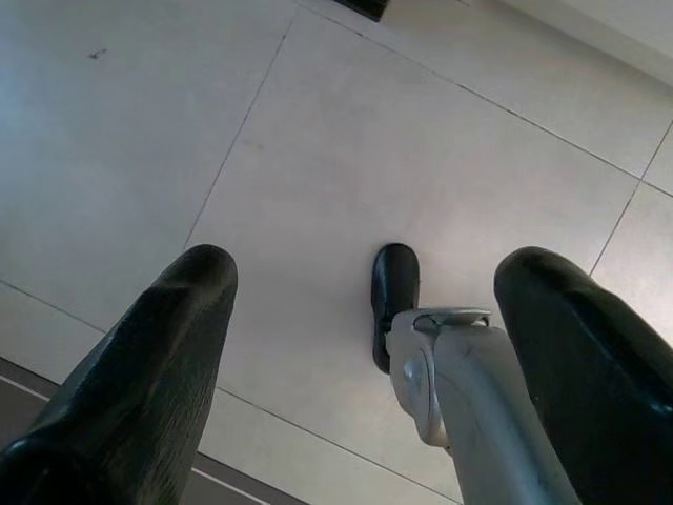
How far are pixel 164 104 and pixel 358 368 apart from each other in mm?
489

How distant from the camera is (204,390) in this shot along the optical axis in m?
0.083

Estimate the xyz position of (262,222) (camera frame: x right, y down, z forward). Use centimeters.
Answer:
(-11.6, -4.4, 64.2)

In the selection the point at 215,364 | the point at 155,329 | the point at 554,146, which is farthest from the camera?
the point at 554,146

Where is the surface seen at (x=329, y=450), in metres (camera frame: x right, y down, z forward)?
(-0.017, 0.313, 0.673)

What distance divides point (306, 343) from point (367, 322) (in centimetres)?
9.9

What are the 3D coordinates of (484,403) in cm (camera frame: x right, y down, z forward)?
(7.1, 7.5, 21.2)

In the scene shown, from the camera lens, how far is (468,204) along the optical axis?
632mm

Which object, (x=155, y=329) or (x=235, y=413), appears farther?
(x=235, y=413)

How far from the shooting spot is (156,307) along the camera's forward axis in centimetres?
7.3

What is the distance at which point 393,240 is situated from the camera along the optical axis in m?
0.639

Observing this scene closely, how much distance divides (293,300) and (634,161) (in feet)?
1.802

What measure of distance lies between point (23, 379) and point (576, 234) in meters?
0.871

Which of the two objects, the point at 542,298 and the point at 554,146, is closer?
the point at 542,298

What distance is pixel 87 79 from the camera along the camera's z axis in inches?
24.71

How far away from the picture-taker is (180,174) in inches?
25.11

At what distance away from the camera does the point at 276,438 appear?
26.39 inches

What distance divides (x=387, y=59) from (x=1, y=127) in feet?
1.906

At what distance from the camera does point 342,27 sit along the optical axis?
621mm

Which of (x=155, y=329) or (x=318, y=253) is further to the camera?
(x=318, y=253)

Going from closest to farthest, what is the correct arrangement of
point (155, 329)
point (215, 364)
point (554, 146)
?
point (155, 329), point (215, 364), point (554, 146)

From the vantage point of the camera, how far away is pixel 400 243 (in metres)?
0.634

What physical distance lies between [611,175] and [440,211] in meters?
0.262
